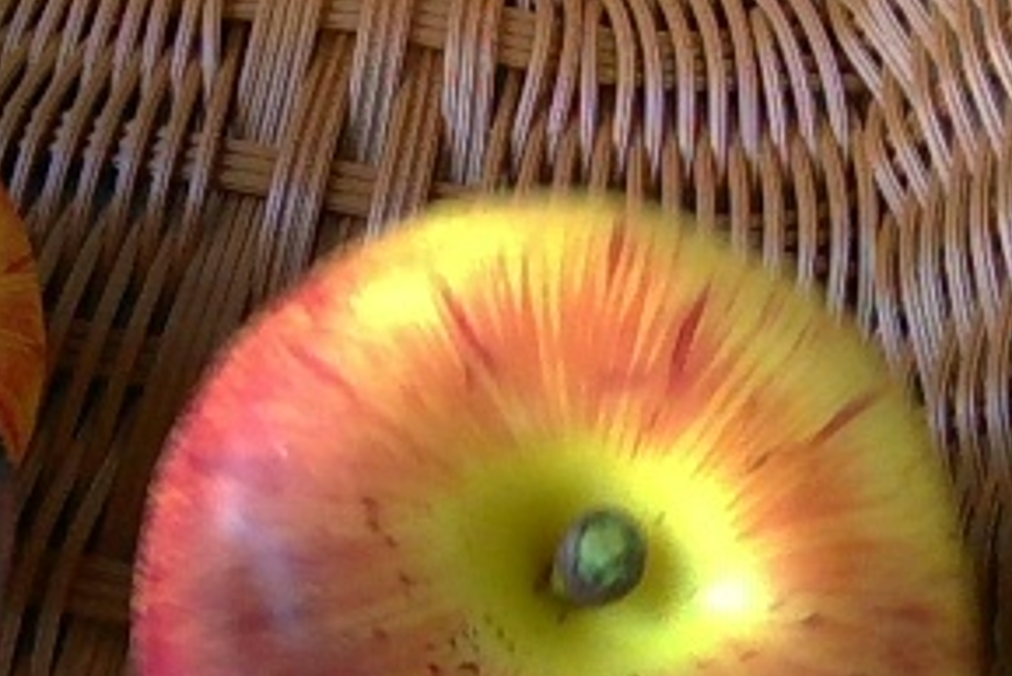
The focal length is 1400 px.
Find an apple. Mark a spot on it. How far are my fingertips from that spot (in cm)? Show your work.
Where the fingertips would meet: at (545, 475), depth ≈ 10.2 cm
Apple: at (555, 607), depth ≈ 10.7 cm
Forward = object depth - fingertip depth = 10.7 - 10.2 = 0.5 cm
Right of the fingertips ≈ 0.1 cm
Down from the fingertips ≈ 1.1 cm
Total distance = √(forward² + right² + down²) = √(0.5² + 0.1² + 1.1²) = 1.2 cm
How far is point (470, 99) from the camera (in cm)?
21.5
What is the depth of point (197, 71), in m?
0.219
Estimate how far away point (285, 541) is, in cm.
11.4
